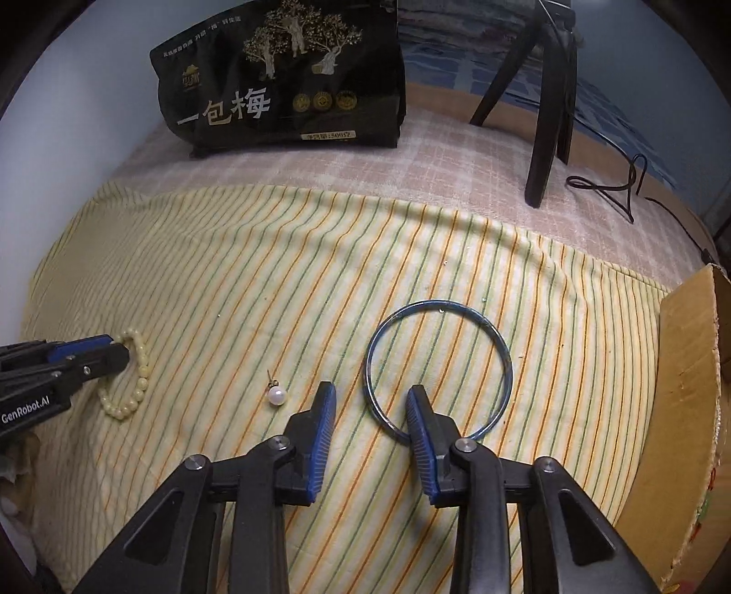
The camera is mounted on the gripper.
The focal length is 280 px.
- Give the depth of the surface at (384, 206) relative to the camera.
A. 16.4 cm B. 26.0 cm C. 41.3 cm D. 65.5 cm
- A
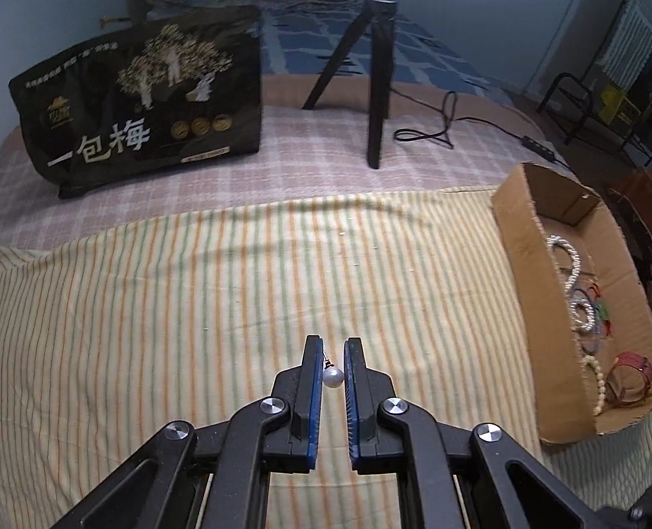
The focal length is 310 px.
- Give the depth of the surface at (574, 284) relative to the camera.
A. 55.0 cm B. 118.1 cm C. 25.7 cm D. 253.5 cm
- C
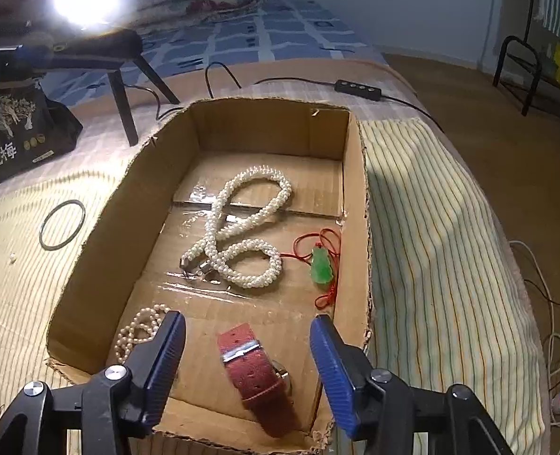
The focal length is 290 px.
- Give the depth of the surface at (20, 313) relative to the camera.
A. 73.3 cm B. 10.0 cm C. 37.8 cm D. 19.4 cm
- D
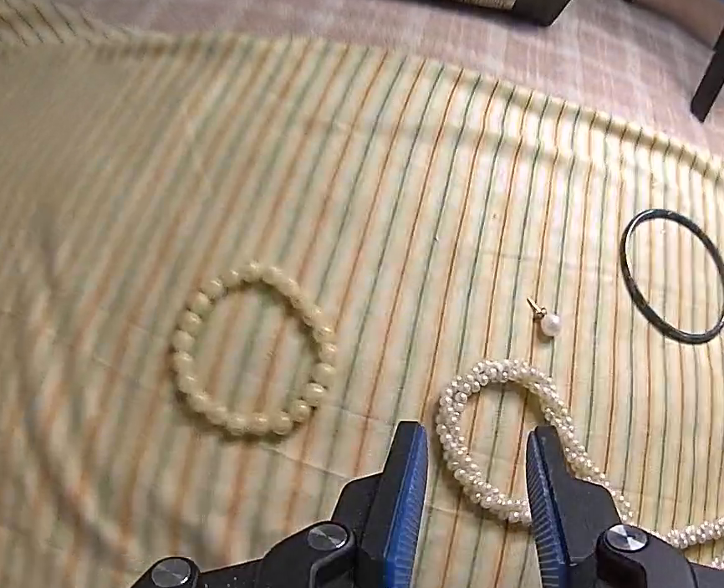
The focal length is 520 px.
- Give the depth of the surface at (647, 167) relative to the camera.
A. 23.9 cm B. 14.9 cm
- A
